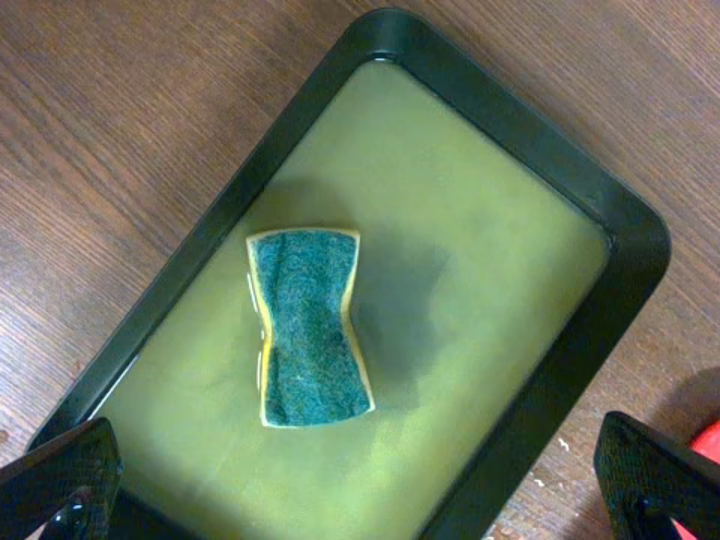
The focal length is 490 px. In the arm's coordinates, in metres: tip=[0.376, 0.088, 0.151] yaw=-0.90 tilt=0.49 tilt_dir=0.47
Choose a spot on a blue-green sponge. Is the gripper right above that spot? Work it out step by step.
Blue-green sponge: pixel (311, 329)
Spot straight below the gripper: (329, 351)
Error right in the image ≈ -0.008 m
Error up in the image ≈ 0.010 m
Image right, in the arm's axes = (cos(yaw), sin(yaw)) = (cos(-0.90), sin(-0.90)) = (0.622, -0.783)
Image up, in the arm's axes = (-sin(yaw), cos(yaw)) = (0.783, 0.622)
Move = error right × image right + error up × image up = -0.008 × (0.622, -0.783) + 0.010 × (0.783, 0.622) = (0.003, 0.012) m
New position = tip + move = (0.376, 0.088) + (0.003, 0.012) = (0.379, 0.100) m
Length of the move = √(0.003² + 0.012²) = 0.012 m
Lined up (within 0.02 m)? 0.012 < 0.02, so yes
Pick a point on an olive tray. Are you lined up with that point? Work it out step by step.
Olive tray: pixel (480, 270)
Spot straight below the gripper: (329, 351)
Error right in the image ≈ 0.082 m
Error up in the image ≈ 0.040 m
Image right, in the arm's axes = (cos(yaw), sin(yaw)) = (cos(-0.90), sin(-0.90)) = (0.622, -0.783)
Image up, in the arm's axes = (-sin(yaw), cos(yaw)) = (0.783, 0.622)
Move = error right × image right + error up × image up = 0.082 × (0.622, -0.783) + 0.040 × (0.783, 0.622) = (0.082, -0.039) m
New position = tip + move = (0.376, 0.088) + (0.082, -0.039) = (0.458, 0.049) m
Length of the move = √(0.082² + (-0.039)²) = 0.091 m
Lined up (within 0.02 m)? 0.091 ≥ 0.02, so no
